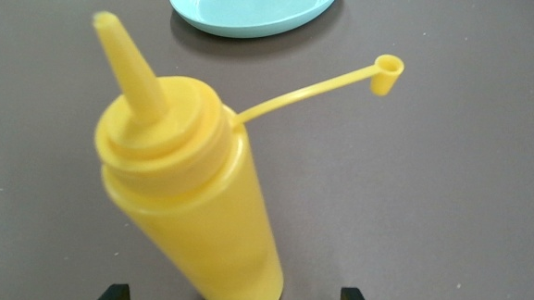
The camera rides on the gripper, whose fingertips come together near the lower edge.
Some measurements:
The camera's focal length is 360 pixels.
In this wrist-cam shot, is the yellow squeeze bottle located at [179, 171] right of the fingers? Return a boolean.
false
The yellow squeeze bottle located at [179, 171] is how far from the camera (centimeters)?
9.1cm
Would the jaws have to travel up or down in the wrist-cam image to be aimed directly at the yellow squeeze bottle located at [179, 171]?
up
